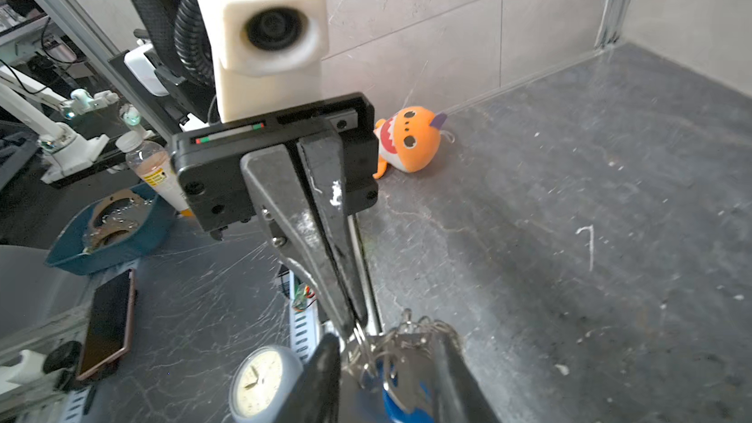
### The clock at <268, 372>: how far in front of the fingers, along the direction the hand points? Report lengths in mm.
approximately 174 millimeters

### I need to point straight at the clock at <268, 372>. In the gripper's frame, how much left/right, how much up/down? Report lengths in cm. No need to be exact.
14 centimeters left and 29 centimeters down

